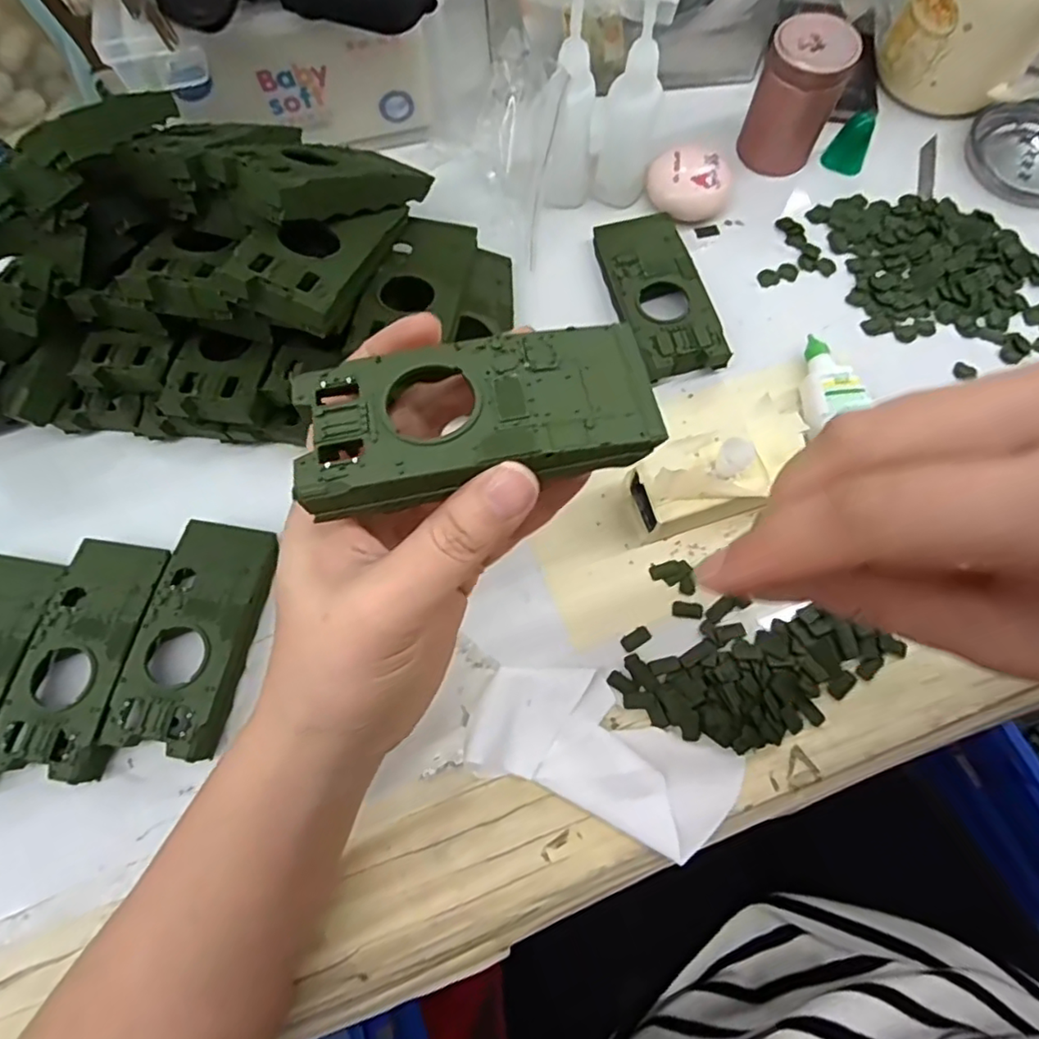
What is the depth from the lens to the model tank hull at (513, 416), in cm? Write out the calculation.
Edges: (292, 471), (658, 406)
Physical span parallel to the image plane ≈ 10.9 cm
Span in pixels = sqrt((658 - 292)^2 + (471 - 406)^2) = 372 px
Focal length ≈ 610 px
Depth = focal length * physical span / span in pixels = 610 * 10.9 / 372 = 17.9 cm
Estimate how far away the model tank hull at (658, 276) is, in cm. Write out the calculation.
Edges: (623, 221), (691, 372)
Physical span parallel to the image plane ≈ 9.1 cm
Span in pixels = sqrt((691 - 623)^2 + (372 - 221)^2) = 166 px
Depth = focal length * physical span / span in pixels = 610 * 9.1 / 166 = 33.4 cm
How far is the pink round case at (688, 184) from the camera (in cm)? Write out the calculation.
Edges: (645, 184), (731, 184)
Physical span parallel to the image plane ≈ 5.0 cm
Span in pixels = 731 - 645 = 86 px
Depth = focal length * physical span / span in pixels = 610 * 5.0 / 86 = 35.5 cm
